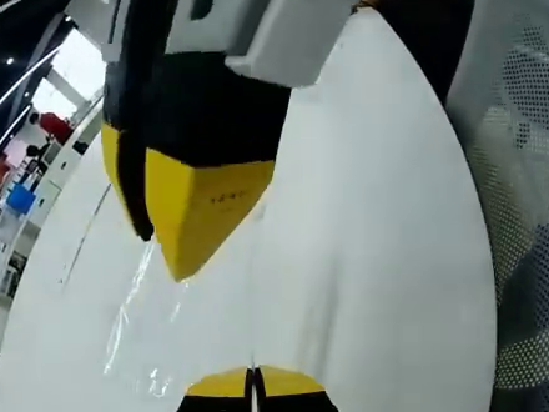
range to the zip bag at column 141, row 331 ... 218 mm.
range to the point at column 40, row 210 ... 1657 mm.
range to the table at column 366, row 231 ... 184 mm.
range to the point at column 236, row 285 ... 205 mm.
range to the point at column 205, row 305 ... 206 mm.
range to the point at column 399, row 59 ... 297 mm.
